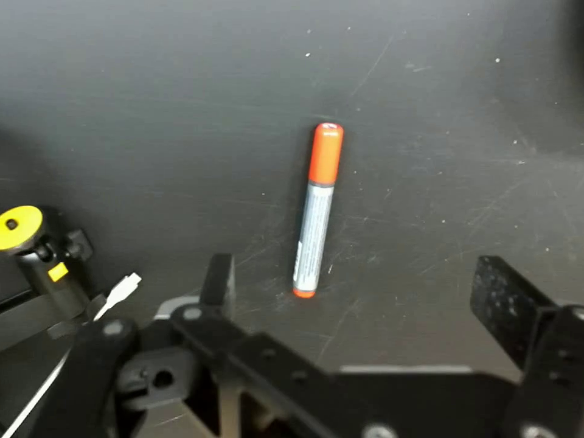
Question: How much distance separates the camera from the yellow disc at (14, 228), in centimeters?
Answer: Roughly 26.4 centimeters.

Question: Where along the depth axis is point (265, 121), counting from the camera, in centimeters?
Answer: Around 28.8 centimeters.

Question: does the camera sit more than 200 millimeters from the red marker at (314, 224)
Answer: Yep.

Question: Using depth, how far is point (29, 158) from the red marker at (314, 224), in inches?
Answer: Around 7.5 inches, point to point.

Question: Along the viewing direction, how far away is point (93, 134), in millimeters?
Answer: I'd say 278 millimeters.

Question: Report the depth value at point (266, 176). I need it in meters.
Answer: Roughly 0.306 meters from the viewpoint.

